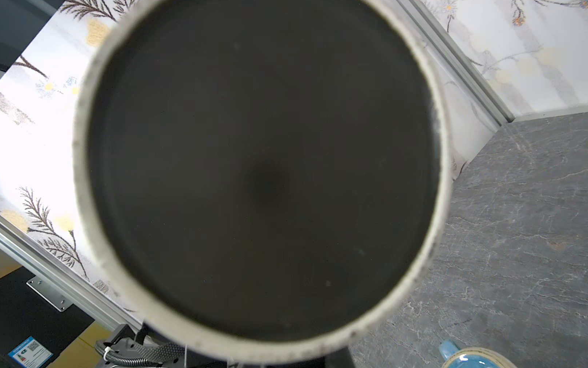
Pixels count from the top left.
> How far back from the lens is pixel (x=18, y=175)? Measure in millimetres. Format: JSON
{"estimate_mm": 580}
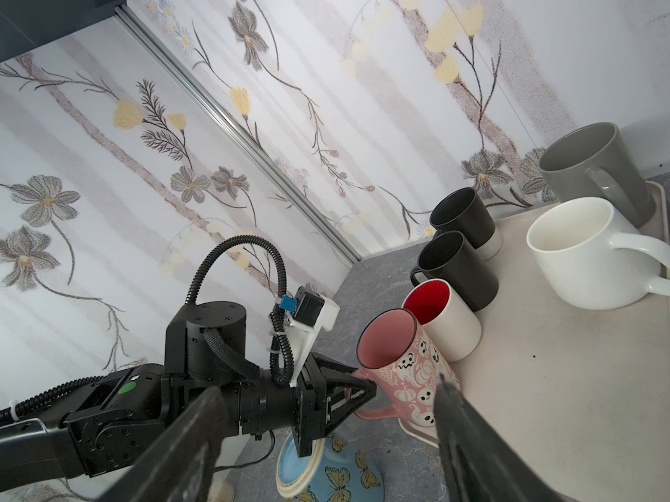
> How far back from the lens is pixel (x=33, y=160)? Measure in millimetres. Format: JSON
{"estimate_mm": 598}
